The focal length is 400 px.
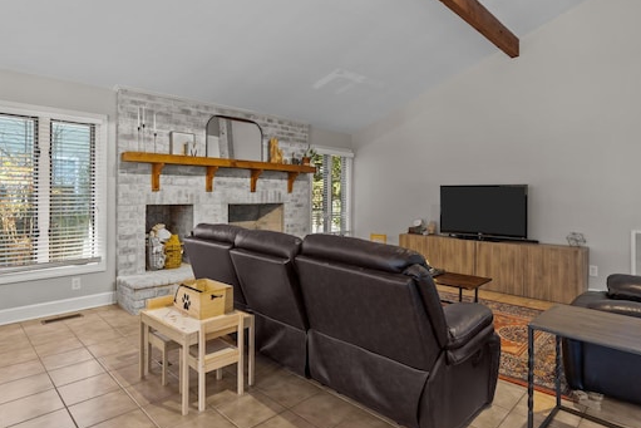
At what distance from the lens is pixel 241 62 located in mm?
4557

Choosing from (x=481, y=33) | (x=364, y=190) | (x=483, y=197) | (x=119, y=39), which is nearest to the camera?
(x=119, y=39)

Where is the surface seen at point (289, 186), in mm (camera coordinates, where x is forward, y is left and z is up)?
(6400, 511, 453)

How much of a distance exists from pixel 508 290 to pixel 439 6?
3.58m

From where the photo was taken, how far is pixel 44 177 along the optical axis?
4.06 m

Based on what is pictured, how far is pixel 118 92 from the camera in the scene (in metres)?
4.48

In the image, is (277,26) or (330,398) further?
(277,26)

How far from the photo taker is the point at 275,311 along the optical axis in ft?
9.00

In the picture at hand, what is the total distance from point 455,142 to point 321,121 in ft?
7.28

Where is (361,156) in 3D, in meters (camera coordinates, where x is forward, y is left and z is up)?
(7.45, -0.78, 1.10)

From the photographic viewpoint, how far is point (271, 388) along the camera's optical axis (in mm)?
2641

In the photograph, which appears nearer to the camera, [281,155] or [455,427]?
[455,427]

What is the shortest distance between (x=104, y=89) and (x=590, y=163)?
5.88 m

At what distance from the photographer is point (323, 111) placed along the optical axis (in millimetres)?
6359

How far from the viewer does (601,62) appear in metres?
4.82

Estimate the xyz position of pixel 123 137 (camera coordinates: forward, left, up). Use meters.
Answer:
(4.49, 2.25, 0.88)

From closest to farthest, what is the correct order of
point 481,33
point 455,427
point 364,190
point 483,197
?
point 455,427 → point 481,33 → point 483,197 → point 364,190

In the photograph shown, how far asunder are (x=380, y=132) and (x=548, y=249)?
341cm

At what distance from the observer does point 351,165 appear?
7597 mm

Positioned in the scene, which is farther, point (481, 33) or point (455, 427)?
point (481, 33)

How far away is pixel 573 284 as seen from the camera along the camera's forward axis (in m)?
4.74

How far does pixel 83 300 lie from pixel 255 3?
3592 millimetres

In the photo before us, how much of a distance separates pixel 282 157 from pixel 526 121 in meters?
3.54
